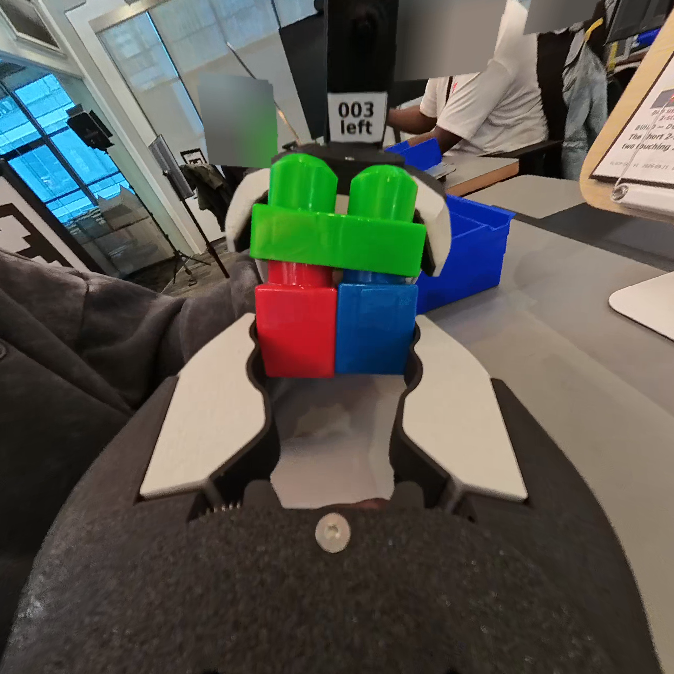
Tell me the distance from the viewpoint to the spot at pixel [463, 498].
Around 6.1 cm.
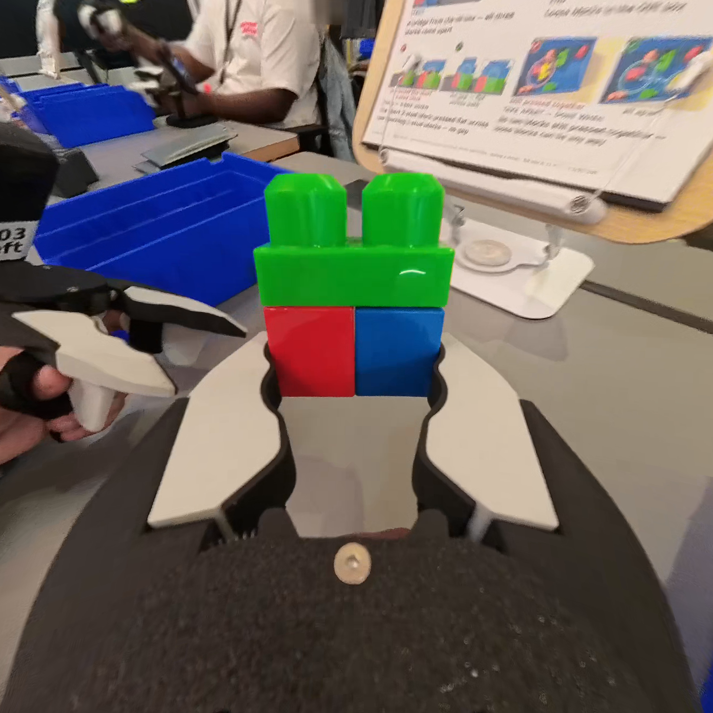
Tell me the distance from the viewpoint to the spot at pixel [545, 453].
Around 7.3 cm.
